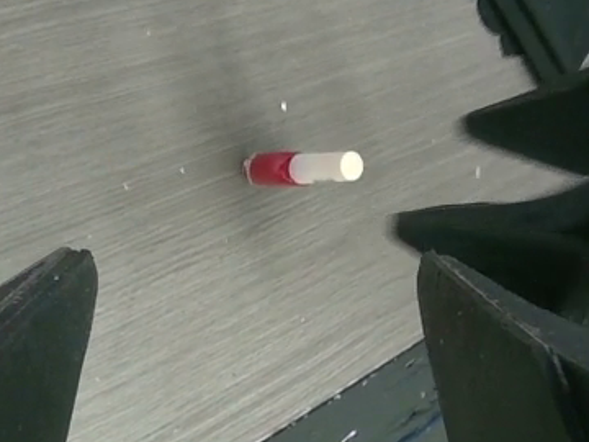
the depth at pixel (224, 112)?
A) 738 mm B) 2871 mm C) 374 mm D) 1455 mm
C) 374 mm

How far is pixel (121, 243) from me, looking through this camera?
A) 983 mm B) 579 mm C) 341 mm D) 1667 mm
C) 341 mm

Estimate, in the real 3D scene, the distance from pixel (354, 428) to pixel (224, 112).
A) 59 mm B) 227 mm C) 116 mm D) 445 mm
B) 227 mm

